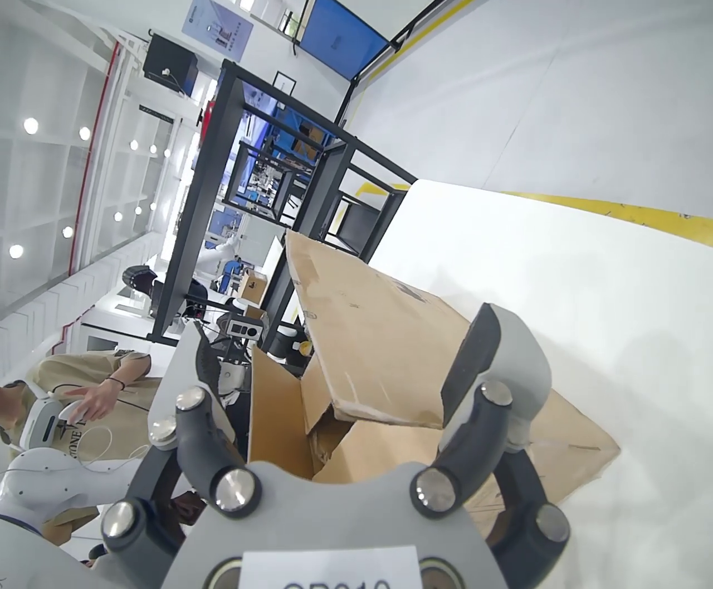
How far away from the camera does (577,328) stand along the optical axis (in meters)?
0.267

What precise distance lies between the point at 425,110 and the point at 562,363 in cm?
227.5

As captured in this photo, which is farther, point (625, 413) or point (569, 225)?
point (569, 225)

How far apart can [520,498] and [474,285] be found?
36.9 cm

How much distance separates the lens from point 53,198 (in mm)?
3465

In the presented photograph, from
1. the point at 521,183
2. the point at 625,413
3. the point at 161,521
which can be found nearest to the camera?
the point at 161,521

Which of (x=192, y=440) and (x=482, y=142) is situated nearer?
(x=192, y=440)

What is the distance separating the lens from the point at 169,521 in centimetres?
6.6

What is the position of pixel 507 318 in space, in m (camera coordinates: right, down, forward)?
(0.051, 0.008, 0.086)

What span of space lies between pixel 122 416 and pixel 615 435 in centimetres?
100.3

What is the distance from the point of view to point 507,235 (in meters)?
0.375

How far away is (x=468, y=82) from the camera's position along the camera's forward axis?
1611 mm

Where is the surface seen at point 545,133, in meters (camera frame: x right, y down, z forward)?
(0.799, -0.655, 1.029)

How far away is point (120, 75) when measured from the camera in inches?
131.25

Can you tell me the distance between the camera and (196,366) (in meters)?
0.090

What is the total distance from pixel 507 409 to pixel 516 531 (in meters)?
0.029

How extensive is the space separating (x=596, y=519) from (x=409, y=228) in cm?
52.9

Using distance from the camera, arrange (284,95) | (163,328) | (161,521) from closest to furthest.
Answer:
1. (161,521)
2. (284,95)
3. (163,328)

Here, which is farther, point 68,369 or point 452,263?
point 68,369

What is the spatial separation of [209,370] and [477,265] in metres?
0.405

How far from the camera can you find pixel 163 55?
2580 millimetres

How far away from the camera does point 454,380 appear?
89 millimetres

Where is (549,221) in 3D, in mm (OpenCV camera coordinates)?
(250, -91, 323)
